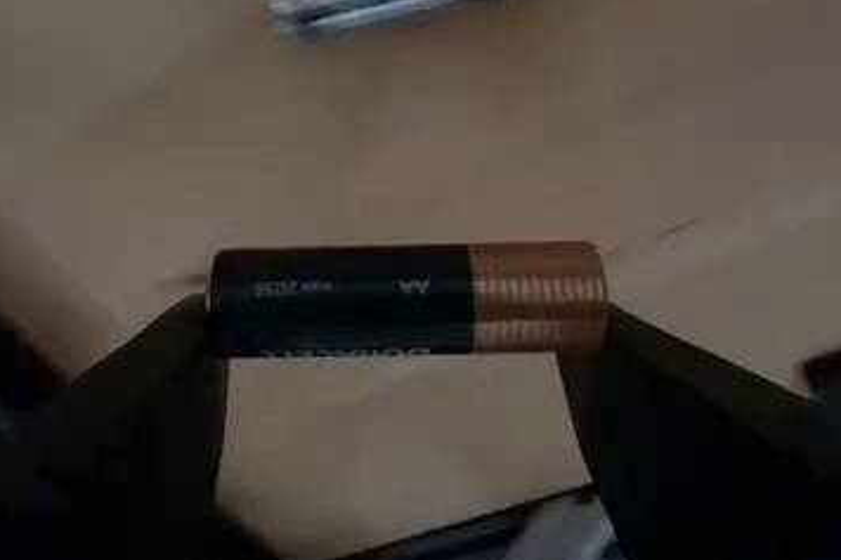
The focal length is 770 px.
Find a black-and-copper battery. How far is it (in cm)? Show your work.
Location: (405, 301)
Endpoints: (206, 304), (608, 296)
Size in the image = sqrt((608 - 206)^2 + (304 - 296)^2) = 402 px
Physical size: about 4.8 cm
Distance = focal length * physical size / size in the image = 770 * 4.8 / 402 = 9.2 cm
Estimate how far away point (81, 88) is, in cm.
14.7
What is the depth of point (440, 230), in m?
0.159
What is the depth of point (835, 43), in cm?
12.9
